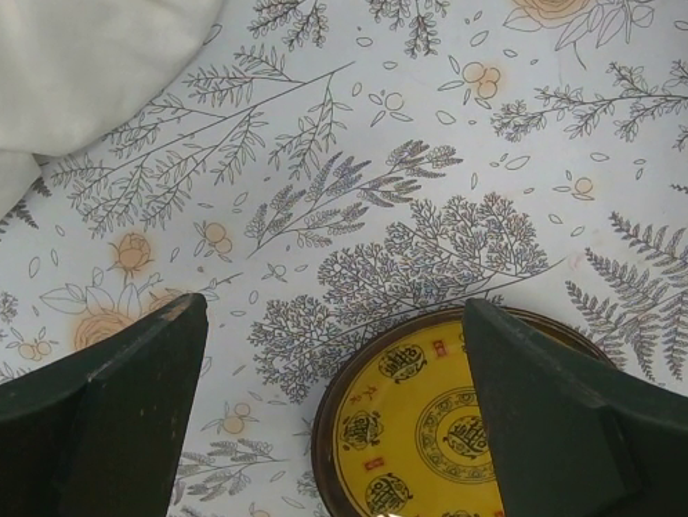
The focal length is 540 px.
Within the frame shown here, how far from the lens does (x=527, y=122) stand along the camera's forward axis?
241 millimetres

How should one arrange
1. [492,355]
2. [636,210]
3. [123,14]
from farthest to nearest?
[636,210] → [123,14] → [492,355]

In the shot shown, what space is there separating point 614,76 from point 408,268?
0.408 feet

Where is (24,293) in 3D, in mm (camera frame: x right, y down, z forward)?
(-170, 19, 285)

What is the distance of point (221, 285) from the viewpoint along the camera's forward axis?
10.80 inches

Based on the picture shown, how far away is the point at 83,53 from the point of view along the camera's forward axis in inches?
8.80

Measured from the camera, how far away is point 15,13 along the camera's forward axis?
20.7 cm

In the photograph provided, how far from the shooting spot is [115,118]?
0.807 ft

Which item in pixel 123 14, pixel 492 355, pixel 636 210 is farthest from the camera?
pixel 636 210

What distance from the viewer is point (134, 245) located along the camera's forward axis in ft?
0.892

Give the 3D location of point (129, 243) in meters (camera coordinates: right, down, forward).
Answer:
(-0.109, -0.007, 0.272)

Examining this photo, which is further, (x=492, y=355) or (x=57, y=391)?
(x=492, y=355)

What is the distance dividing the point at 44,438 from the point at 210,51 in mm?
211

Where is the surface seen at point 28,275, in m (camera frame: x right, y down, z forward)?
(-0.166, 0.009, 0.282)

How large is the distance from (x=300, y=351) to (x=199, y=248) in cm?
7.3

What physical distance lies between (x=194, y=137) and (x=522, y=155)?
0.153 m

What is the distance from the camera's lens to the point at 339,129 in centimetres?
24.8

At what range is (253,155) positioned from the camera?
0.836 ft

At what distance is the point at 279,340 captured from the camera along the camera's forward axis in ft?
0.917

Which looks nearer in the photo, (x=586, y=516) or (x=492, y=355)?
(x=586, y=516)

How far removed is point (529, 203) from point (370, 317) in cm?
9.3

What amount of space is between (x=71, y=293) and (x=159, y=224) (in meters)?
0.064

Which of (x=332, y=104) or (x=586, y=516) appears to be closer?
(x=586, y=516)
